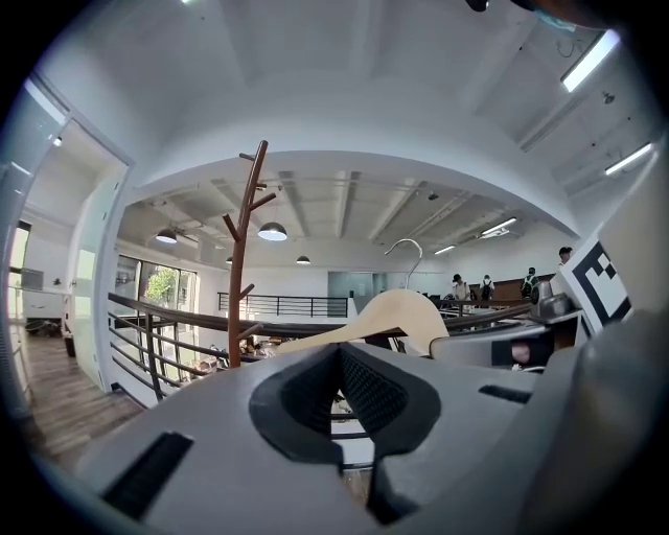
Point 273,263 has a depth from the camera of 5.84 m.
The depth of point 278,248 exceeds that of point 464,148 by 4.84 m.
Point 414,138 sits 1.03 m from the camera.
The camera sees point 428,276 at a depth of 5.77 m.
